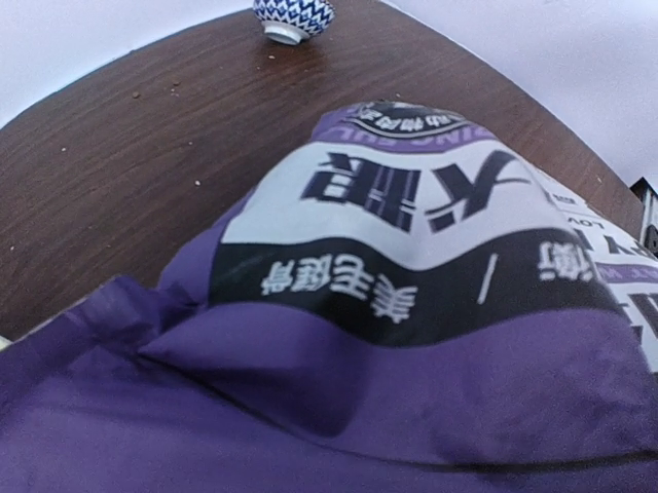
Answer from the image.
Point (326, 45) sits 43.2 centimetres from the camera.
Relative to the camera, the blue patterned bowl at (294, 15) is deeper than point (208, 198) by 6.5 centimetres.
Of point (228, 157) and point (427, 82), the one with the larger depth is point (427, 82).
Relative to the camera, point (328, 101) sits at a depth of 37.0 centimetres.
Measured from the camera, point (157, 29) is 40.4 centimetres away.
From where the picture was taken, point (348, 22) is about 48.2 centimetres away.
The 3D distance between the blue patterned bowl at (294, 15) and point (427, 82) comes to 19.9 centimetres.
